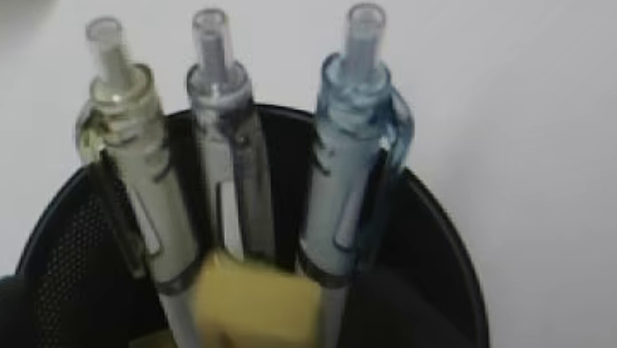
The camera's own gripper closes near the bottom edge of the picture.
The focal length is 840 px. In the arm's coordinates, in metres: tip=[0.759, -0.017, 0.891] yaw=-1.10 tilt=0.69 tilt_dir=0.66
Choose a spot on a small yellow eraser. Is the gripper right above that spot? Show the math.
Small yellow eraser: pixel (256, 312)
Going straight down, the gripper lands at: (217, 343)
Offset right in the image ~ 0.007 m
Offset up in the image ~ 0.005 m
Image right, in the arm's axes = (cos(yaw), sin(yaw)) = (cos(-1.10), sin(-1.10)) = (0.454, -0.891)
Image up, in the arm's axes = (-sin(yaw), cos(yaw)) = (0.891, 0.454)
Move = offset right * image right + offset up * image up = 0.007 * (0.454, -0.891) + 0.005 * (0.891, 0.454) = (0.008, -0.004) m
New position = tip + move = (0.759, -0.017) + (0.008, -0.004) = (0.767, -0.021) m
Distance to move = sqrt(0.008**2 + (-0.004)**2) = 0.009 m
Lined up (within 0.02 m)? 0.009 < 0.02, so yes
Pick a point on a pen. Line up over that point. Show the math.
Pen: pixel (362, 115)
Going straight down, the gripper lands at: (217, 343)
Offset right in the image ~ 0.024 m
Offset up in the image ~ 0.028 m
Image right, in the arm's axes = (cos(yaw), sin(yaw)) = (cos(-1.10), sin(-1.10)) = (0.454, -0.891)
Image up, in the arm's axes = (-sin(yaw), cos(yaw)) = (0.891, 0.454)
Move = offset right * image right + offset up * image up = 0.024 * (0.454, -0.891) + 0.028 * (0.891, 0.454) = (0.036, -0.009) m
New position = tip + move = (0.759, -0.017) + (0.036, -0.009) = (0.795, -0.026) m
Distance to move = sqrt(0.036**2 + (-0.009)**2) = 0.037 m
Already lined up (within 0.02 m)? 0.037 >= 0.02, so no
